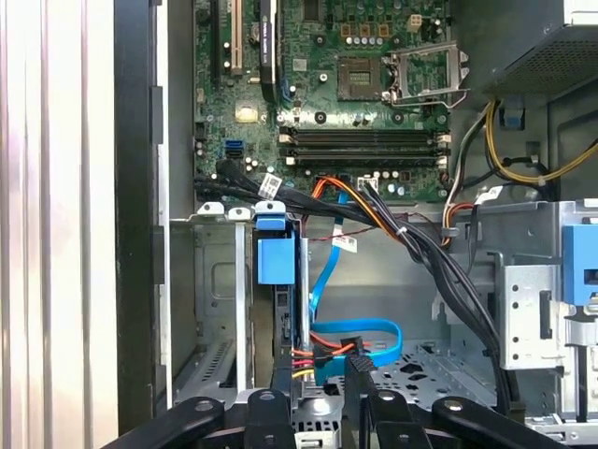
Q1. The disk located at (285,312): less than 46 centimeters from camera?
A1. yes

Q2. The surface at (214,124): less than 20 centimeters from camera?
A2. no

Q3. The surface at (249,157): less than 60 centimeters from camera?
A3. yes

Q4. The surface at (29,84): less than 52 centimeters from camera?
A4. yes

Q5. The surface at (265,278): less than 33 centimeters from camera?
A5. yes

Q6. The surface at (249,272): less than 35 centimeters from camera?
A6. yes

